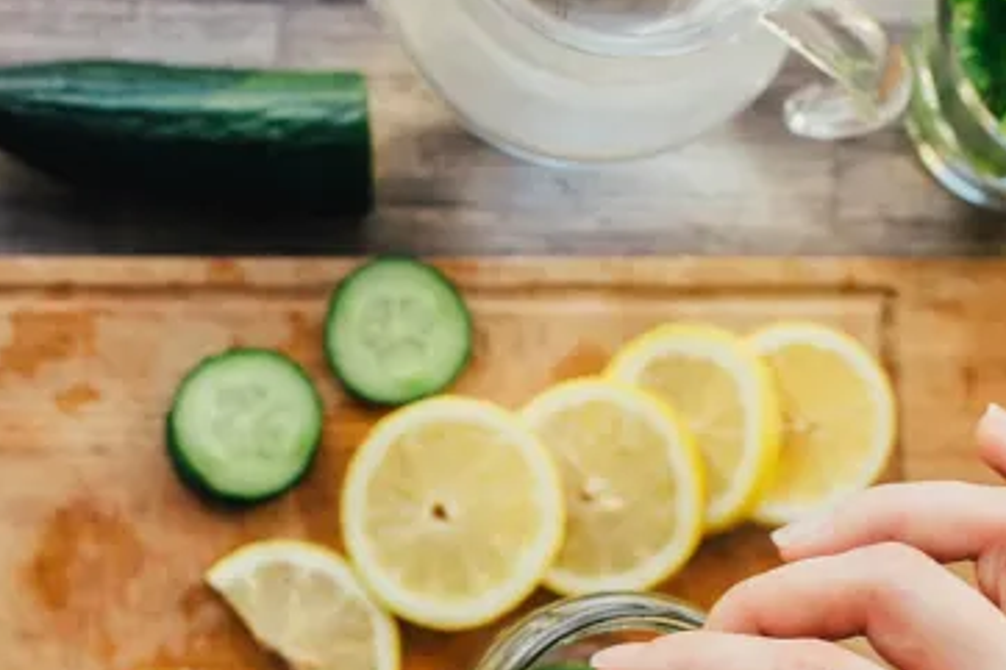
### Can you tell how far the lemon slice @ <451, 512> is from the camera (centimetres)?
69.6 centimetres

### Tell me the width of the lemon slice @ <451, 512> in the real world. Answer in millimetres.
57 millimetres

